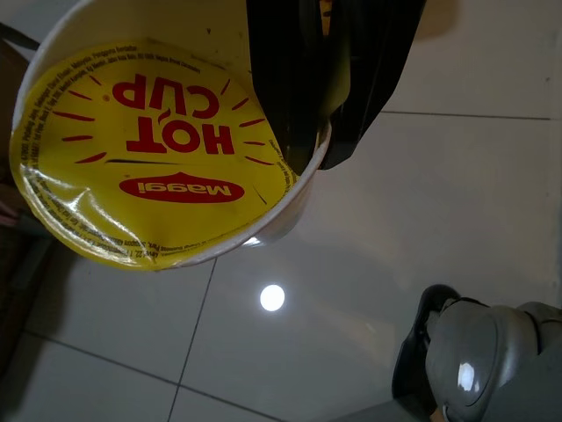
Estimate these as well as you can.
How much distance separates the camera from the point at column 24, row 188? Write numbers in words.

Nine centimetres

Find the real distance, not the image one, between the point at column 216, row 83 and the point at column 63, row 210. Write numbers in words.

Seven centimetres

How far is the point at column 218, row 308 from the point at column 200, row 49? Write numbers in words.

Fifty-eight centimetres

